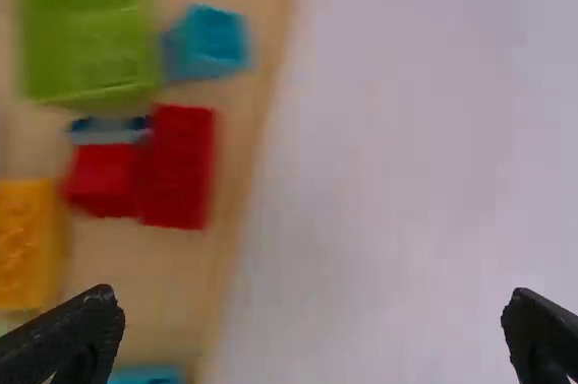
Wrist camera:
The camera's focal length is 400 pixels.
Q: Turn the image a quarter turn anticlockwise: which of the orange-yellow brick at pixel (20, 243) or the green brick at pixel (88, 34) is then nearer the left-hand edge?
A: the green brick
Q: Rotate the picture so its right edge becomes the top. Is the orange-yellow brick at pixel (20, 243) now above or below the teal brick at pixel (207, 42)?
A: below
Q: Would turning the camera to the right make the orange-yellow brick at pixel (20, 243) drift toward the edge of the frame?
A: yes
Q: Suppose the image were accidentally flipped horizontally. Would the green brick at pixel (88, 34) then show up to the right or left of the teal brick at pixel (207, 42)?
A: right
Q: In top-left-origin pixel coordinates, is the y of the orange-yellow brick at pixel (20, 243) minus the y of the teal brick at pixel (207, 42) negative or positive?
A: positive
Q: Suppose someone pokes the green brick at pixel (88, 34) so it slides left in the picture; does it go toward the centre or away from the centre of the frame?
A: away from the centre
